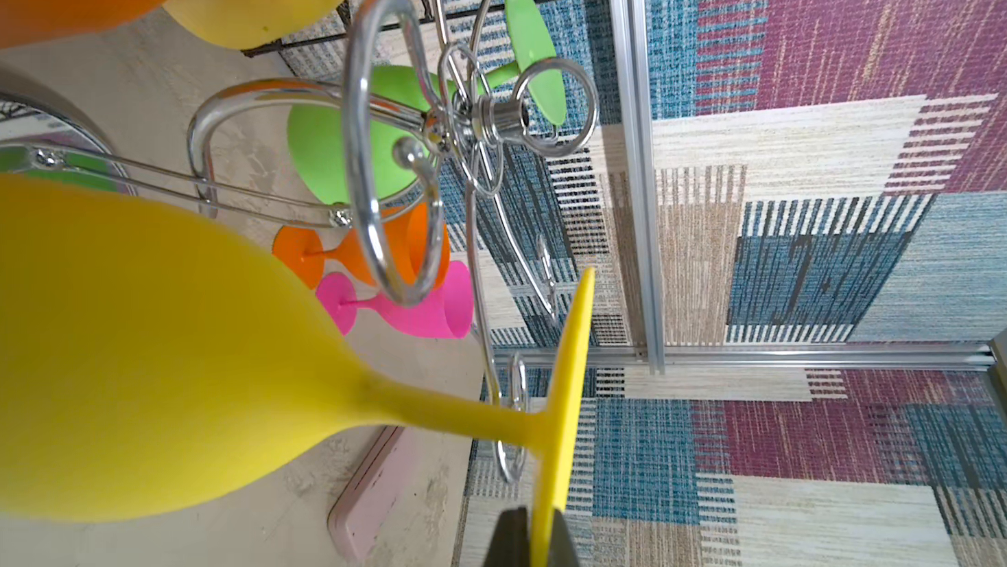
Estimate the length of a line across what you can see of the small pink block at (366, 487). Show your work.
True span ≈ 6.7 cm
Opposite edges: (350, 479), (394, 503)
Span in the image = √((394 − 350)² + (503 − 479)²) = 50 px
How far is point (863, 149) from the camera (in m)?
0.529
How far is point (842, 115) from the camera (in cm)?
49.9
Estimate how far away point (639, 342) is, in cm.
96.9
